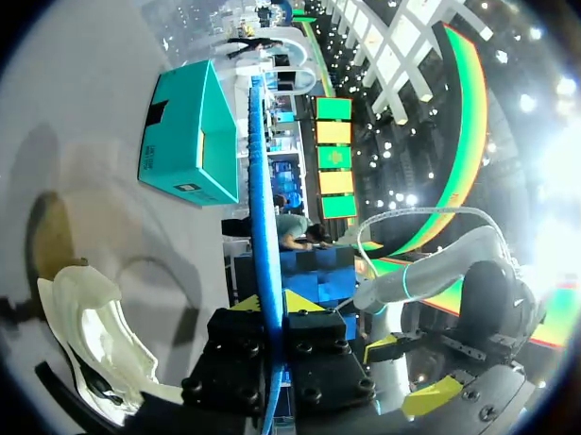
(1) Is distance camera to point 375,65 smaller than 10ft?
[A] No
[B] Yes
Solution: A
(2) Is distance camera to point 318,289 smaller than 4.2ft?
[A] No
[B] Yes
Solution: A
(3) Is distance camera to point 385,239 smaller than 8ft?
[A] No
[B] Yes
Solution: A
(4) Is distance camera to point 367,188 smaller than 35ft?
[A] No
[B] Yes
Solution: B
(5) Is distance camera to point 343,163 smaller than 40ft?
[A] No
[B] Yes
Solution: B
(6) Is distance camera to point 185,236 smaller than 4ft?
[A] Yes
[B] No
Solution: A
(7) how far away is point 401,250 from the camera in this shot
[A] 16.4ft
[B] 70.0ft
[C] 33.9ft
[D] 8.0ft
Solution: A
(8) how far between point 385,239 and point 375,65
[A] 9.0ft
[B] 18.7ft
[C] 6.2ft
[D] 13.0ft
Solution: B
